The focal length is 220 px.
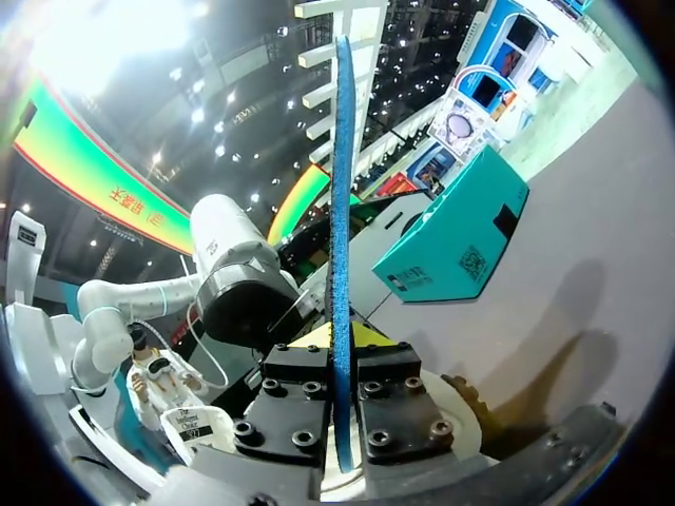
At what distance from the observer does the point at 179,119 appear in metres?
3.722

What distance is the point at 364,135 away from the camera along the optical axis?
7.734 meters

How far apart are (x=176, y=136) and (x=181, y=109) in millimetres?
720

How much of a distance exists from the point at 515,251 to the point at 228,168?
6750 millimetres

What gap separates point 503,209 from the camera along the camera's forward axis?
0.326m

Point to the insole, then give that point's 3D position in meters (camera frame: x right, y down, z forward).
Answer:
(340,211), at (-0.001, -0.012, 0.087)

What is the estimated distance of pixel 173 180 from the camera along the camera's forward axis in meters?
4.536

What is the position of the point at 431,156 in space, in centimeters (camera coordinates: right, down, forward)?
(316.5, -305.9, 708.8)

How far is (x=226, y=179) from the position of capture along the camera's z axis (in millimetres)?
5765

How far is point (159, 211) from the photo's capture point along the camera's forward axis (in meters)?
4.323

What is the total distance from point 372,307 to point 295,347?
8.463 feet

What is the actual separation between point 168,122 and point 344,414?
20.299ft

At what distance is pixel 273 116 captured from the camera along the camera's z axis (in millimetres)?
5440

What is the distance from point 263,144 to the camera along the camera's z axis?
230.72 inches

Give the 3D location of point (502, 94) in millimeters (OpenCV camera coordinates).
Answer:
(4242, -3938, 3783)

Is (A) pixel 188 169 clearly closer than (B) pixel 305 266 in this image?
No

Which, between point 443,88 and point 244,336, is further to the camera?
point 443,88

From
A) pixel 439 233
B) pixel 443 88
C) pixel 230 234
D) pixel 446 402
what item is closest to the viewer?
pixel 446 402
